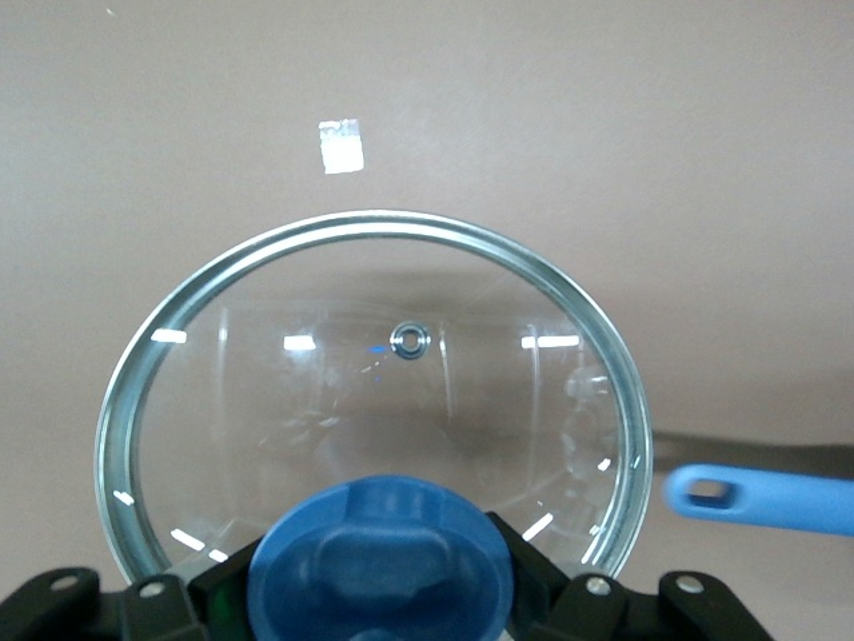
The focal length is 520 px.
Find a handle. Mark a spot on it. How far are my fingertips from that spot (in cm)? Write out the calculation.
Where the fingertips would meet: at (398, 522), depth ≈ 16.4 cm
Handle: at (713, 493), depth ≈ 26.5 cm
Forward = object depth - fingertip depth = 26.5 - 16.4 = 10.1 cm
Right of the fingertips ≈ 15.6 cm
Down from the fingertips ≈ 2.4 cm
Straight-line distance = sqrt(forward^2 + right^2 + down^2) = sqrt(10.1^2 + 15.6^2 + 2.4^2) = 18.7 cm
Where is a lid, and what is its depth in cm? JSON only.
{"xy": [351, 346], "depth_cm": 32.0}
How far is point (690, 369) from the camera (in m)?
0.341
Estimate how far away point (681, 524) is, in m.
0.363
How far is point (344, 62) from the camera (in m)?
0.311
